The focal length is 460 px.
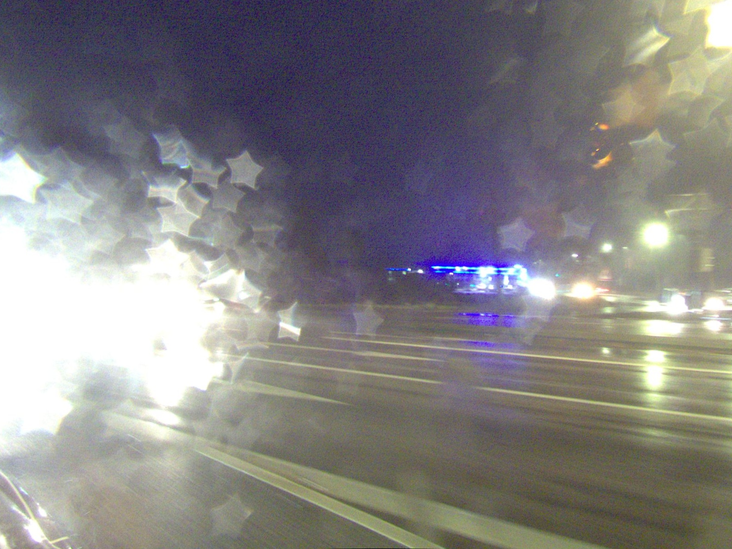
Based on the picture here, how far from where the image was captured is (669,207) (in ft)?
75.0

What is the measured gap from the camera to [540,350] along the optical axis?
32.1 feet

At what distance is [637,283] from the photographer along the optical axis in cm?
2283

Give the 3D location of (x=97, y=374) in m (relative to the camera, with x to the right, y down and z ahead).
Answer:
(-6.97, 2.53, 12.18)

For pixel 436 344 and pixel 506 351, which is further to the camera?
pixel 436 344

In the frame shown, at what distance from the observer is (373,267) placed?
3723cm

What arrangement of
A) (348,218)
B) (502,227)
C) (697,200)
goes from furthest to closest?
(348,218) > (502,227) > (697,200)

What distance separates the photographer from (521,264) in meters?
34.4

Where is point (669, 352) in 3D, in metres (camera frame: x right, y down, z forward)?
(7.14, 1.78, 10.47)

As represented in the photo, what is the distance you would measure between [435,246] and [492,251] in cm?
3075

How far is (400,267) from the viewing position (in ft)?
110

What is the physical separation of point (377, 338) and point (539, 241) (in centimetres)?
2487

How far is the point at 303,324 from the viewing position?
1621 cm

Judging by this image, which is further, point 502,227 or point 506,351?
point 502,227

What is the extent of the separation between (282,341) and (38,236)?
3162 inches

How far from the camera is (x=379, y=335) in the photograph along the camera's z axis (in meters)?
12.8

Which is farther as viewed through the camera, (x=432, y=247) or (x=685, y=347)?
(x=432, y=247)

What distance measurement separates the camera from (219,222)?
54325 millimetres

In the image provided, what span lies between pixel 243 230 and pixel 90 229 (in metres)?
27.4

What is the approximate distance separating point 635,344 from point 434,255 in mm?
56175

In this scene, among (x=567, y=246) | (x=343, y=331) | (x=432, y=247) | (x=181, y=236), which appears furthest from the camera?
(x=432, y=247)

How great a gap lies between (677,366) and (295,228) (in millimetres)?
41924

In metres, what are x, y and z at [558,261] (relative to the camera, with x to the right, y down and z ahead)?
(17.06, -1.09, 39.79)
